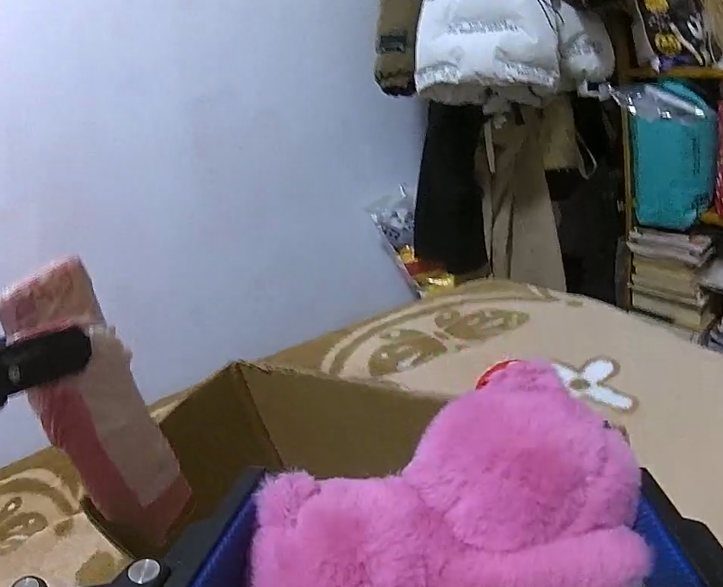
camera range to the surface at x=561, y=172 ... 42.3 inches
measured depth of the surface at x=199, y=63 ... 42.0 inches
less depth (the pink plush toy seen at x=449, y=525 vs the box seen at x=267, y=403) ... The pink plush toy
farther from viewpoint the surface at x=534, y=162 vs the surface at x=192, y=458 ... The surface at x=534, y=162
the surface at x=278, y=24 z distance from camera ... 43.7 inches
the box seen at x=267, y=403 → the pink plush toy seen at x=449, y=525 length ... 9.9 inches
